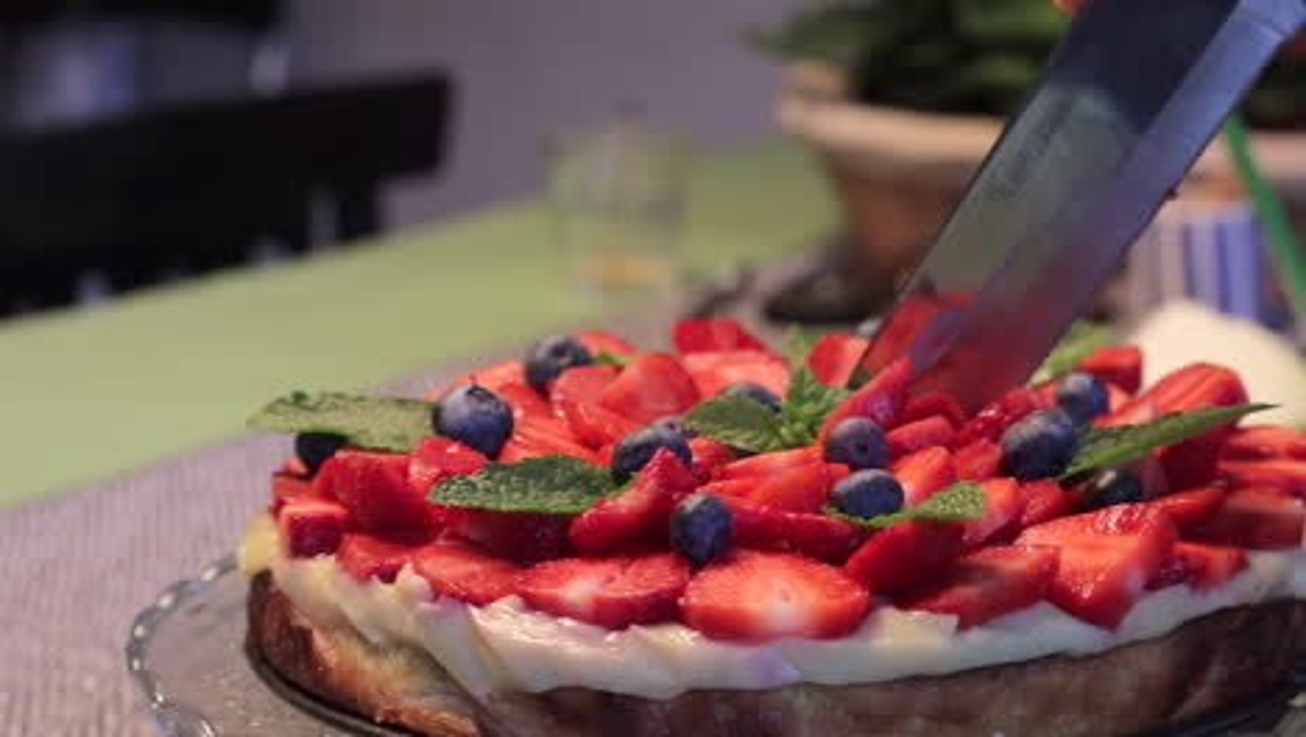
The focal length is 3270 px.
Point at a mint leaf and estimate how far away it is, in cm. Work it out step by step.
Position in the image: (1145, 436)
Endpoints: (1061, 475), (1271, 406)
Span in the image = sqrt((1271 - 1061)^2 + (475 - 406)^2) = 221 px
Actual span: about 4.4 cm
Depth = focal length * actual span / span in the image = 3270 * 4.4 / 221 = 65.1 cm
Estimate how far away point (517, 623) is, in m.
0.609
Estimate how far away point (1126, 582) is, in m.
0.619
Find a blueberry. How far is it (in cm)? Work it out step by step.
Position in the image: (475, 417)
Endpoints: (436, 403), (512, 434)
Span in the image = sqrt((512 - 436)^2 + (434 - 403)^2) = 82 px
Actual span: about 1.7 cm
Depth = focal length * actual span / span in the image = 3270 * 1.7 / 82 = 67.8 cm
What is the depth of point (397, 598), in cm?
62.8
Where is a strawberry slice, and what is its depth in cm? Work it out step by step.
Position in the image: (774, 598)
Endpoints: (685, 596), (869, 598)
Span in the image = sqrt((869 - 685)^2 + (598 - 596)^2) = 184 px
Actual span: about 3.4 cm
Depth = focal length * actual span / span in the image = 3270 * 3.4 / 184 = 60.4 cm
